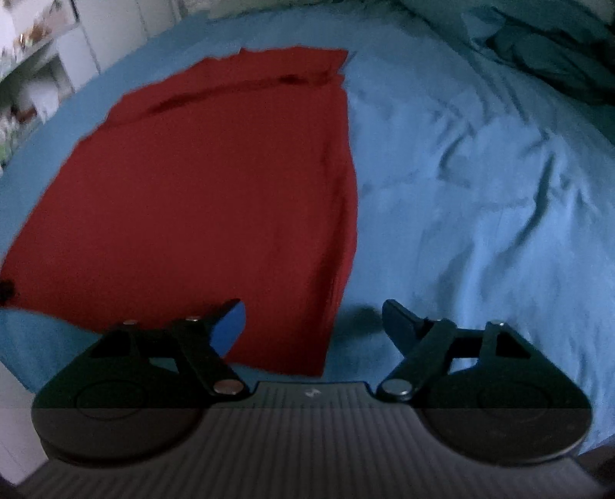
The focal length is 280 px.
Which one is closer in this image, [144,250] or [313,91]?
[144,250]

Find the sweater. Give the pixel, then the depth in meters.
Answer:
(256,185), 0.228 meters

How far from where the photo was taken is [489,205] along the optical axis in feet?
0.662

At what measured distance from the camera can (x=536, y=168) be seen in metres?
0.223

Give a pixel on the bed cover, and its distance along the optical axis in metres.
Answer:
(479, 191), 0.211 metres

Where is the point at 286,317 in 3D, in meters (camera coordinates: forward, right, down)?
(0.161, -0.015, 0.047)

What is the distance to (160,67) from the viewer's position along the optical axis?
0.590 meters

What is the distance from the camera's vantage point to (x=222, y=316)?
0.105 meters

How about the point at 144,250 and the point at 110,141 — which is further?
the point at 110,141

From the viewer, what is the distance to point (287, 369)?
133 mm

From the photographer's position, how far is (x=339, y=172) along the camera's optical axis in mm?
226

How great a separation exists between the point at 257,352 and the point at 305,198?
0.391 ft

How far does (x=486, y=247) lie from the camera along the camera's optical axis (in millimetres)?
179

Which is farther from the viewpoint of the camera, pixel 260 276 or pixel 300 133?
pixel 300 133

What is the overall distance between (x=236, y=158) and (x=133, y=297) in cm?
15.3

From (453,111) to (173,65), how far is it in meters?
0.655

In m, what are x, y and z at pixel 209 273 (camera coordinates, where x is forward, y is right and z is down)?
(0.182, -0.070, 0.025)

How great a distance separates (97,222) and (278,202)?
0.184 m

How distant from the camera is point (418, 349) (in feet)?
0.240
